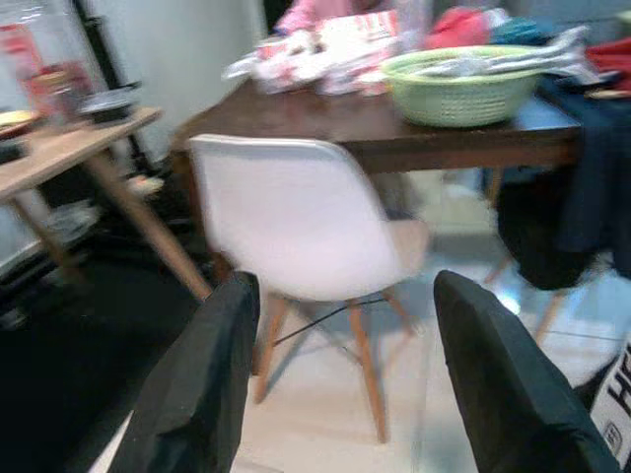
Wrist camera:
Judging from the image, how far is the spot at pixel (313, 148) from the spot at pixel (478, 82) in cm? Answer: 26.4 centimeters.
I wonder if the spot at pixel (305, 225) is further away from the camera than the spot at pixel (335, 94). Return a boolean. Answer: False
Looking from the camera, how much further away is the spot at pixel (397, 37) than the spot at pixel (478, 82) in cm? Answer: 35.7 centimeters.
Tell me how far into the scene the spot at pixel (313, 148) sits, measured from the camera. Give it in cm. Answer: 53.6 centimeters.
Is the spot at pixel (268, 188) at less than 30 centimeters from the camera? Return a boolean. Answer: False
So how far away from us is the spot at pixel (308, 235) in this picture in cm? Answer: 64.6 centimeters.
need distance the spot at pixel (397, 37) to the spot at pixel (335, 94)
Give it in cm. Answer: 19.0 centimeters.
